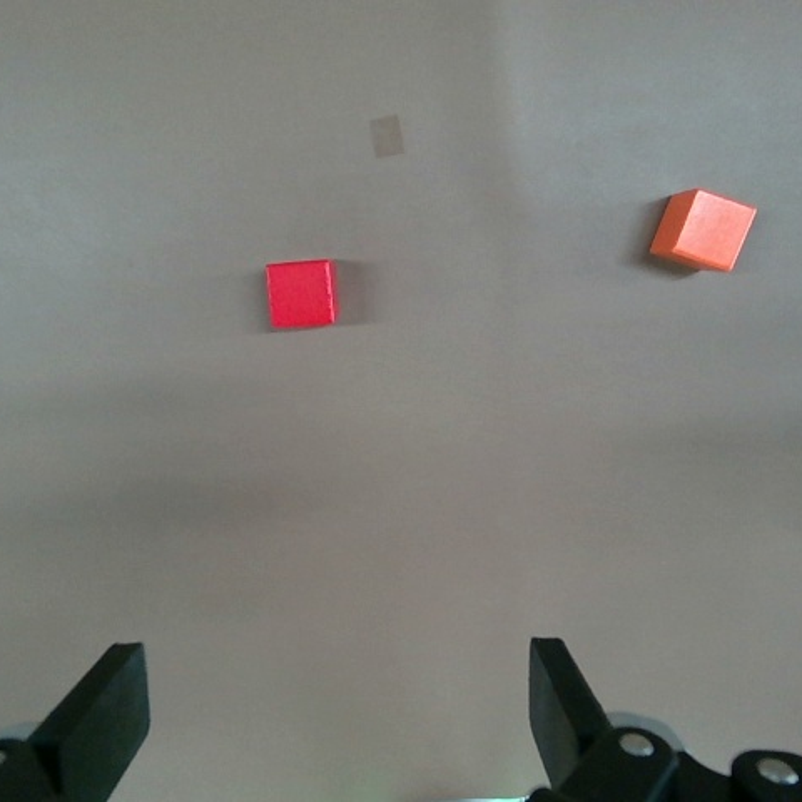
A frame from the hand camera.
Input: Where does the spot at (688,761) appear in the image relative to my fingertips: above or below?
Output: Below
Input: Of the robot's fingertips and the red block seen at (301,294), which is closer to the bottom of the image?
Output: The robot's fingertips
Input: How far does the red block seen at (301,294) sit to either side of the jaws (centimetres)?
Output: Left by 5.3 centimetres
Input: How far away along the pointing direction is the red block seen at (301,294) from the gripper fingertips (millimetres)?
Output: 344 millimetres
